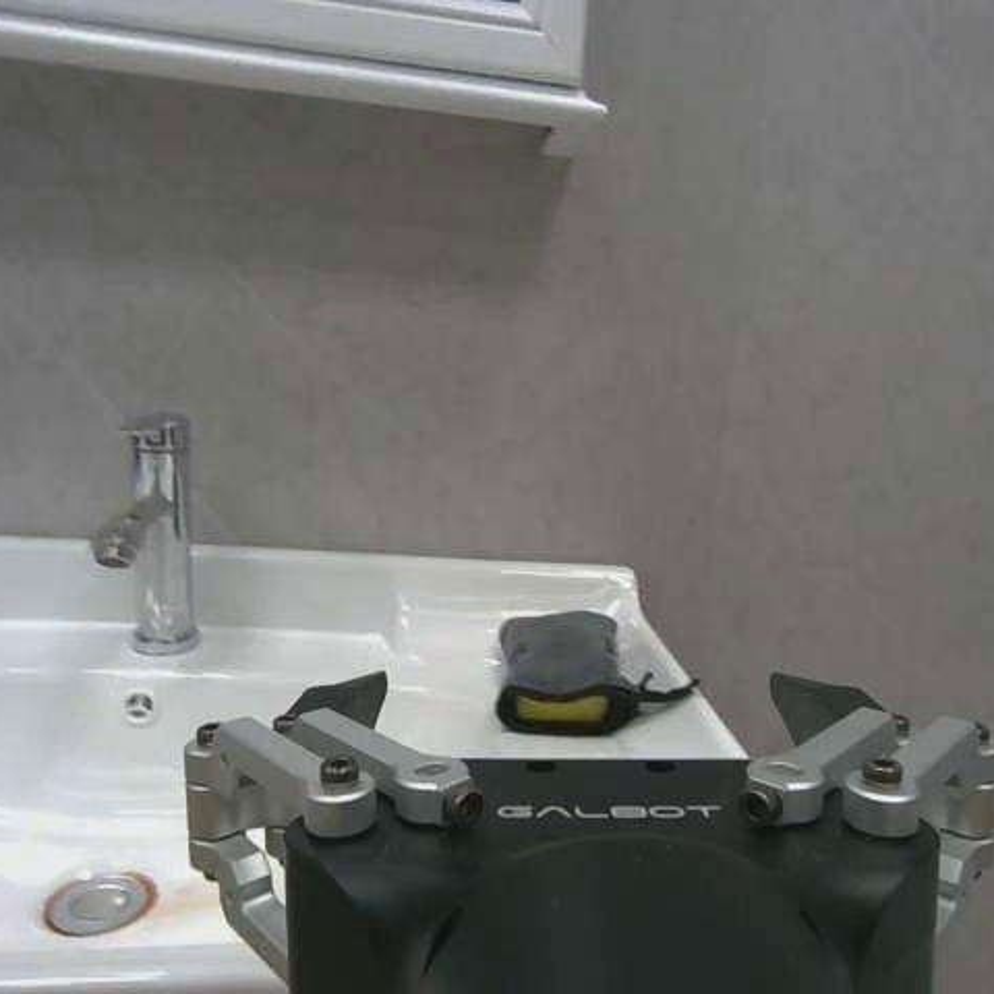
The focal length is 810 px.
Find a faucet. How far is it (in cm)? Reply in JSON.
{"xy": [166, 605], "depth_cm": 65.2}
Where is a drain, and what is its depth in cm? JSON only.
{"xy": [106, 901], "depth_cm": 54.9}
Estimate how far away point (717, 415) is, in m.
0.77
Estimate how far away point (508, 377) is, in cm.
73.7
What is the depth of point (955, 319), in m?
0.79
